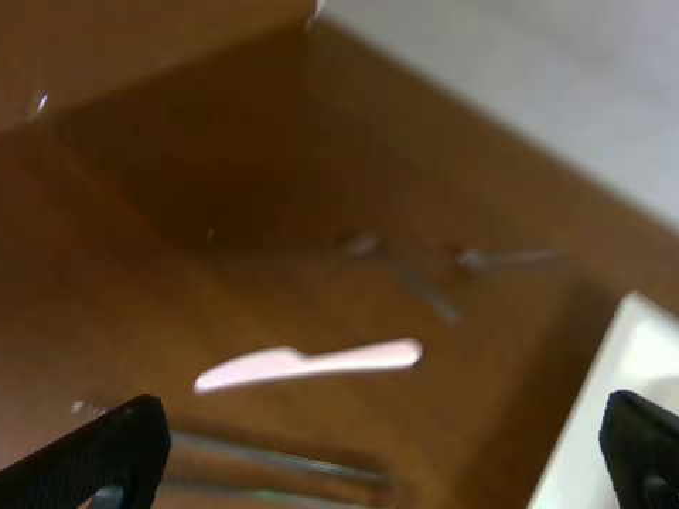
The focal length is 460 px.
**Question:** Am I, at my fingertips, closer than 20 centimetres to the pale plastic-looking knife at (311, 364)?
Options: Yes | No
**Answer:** No

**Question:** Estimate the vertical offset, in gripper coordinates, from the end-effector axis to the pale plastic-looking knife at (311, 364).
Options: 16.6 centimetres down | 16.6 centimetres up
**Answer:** 16.6 centimetres down

